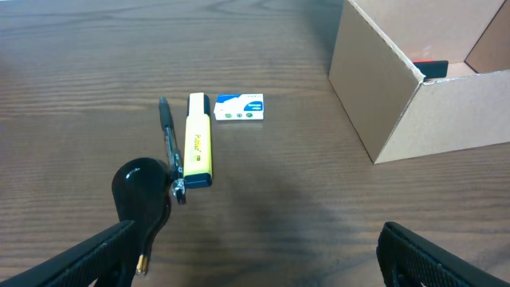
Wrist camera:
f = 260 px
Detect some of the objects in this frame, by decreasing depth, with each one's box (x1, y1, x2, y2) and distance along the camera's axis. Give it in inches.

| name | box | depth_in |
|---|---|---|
| black red object | [413, 60, 449, 79] | 11.3 |
| small white blue box | [214, 94, 264, 120] | 11.0 |
| yellow highlighter | [184, 92, 213, 188] | 9.5 |
| black pen | [159, 96, 186, 204] | 9.3 |
| cardboard box | [329, 0, 510, 163] | 8.0 |

